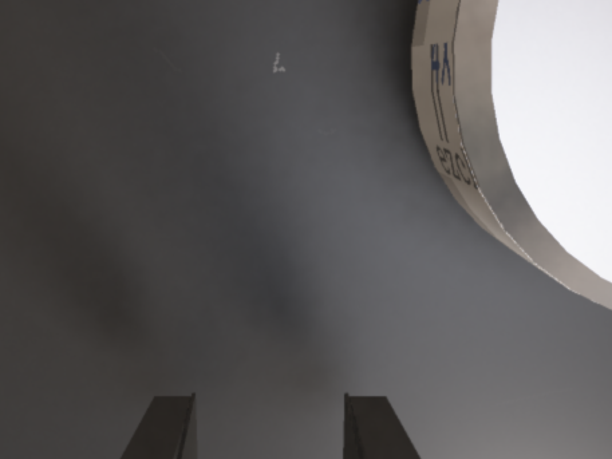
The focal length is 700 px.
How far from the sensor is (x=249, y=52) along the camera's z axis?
12.9cm

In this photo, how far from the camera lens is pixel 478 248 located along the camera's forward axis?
141 millimetres

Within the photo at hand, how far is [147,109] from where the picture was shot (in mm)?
130

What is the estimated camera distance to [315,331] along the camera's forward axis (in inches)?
5.60

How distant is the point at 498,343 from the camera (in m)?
0.146

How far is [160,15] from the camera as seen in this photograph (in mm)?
126

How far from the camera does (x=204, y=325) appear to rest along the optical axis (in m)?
0.140

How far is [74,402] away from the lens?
142mm

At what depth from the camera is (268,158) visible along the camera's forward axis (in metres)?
0.134
